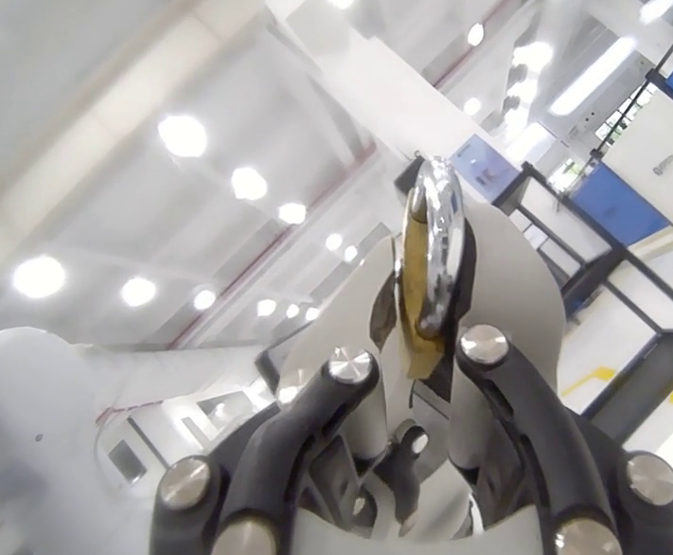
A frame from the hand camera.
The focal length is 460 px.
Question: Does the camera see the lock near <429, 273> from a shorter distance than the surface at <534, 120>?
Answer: yes

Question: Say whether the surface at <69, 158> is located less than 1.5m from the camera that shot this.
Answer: no

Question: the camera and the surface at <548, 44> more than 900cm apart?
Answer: no

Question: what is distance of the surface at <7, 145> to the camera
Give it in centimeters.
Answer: 288.2

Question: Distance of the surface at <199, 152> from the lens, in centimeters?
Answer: 360.0

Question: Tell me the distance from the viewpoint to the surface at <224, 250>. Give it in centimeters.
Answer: 482.0

